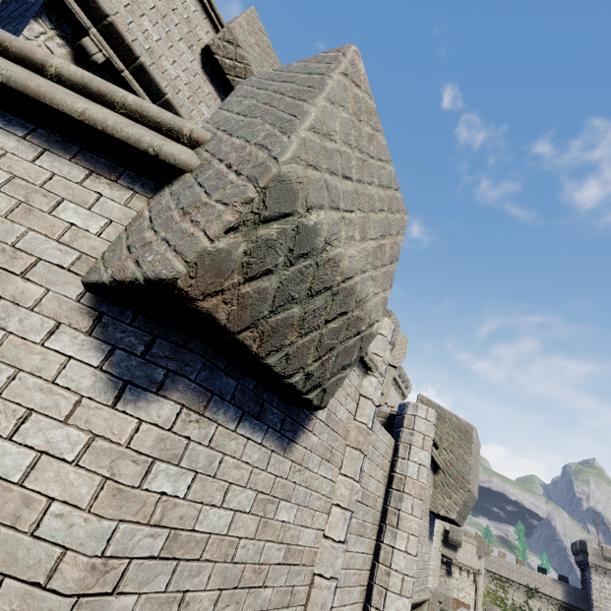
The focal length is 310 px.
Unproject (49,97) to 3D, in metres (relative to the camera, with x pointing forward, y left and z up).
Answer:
(1.70, 1.39, 1.13)

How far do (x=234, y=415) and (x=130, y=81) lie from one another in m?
6.27

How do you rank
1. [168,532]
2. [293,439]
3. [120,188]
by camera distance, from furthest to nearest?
[293,439] → [120,188] → [168,532]

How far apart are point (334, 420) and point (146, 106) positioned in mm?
2697

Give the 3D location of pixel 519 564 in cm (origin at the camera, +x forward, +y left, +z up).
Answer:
(5805, -3921, -4725)

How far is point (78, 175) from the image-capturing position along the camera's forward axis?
178cm

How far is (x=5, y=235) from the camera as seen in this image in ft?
5.07

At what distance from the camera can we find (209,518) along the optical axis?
1.63 metres

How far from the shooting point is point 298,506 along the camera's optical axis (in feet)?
7.56

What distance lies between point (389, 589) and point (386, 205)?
5.12 meters

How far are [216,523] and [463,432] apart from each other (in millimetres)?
6314

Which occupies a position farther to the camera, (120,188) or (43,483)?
(120,188)

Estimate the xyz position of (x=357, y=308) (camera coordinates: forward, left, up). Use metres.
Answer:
(1.93, -0.32, -0.02)

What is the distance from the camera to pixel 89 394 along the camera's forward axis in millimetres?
1375

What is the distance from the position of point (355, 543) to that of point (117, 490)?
4.08 metres

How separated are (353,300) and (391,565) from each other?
465 cm

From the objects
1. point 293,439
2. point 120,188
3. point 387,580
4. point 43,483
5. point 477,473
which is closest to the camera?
point 43,483

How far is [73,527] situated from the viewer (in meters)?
1.19

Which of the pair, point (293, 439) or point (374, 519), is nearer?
point (293, 439)

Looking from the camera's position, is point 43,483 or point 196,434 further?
point 196,434

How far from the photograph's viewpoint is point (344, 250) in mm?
1715

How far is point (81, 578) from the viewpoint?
1.15 m

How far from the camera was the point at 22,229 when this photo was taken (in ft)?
5.18
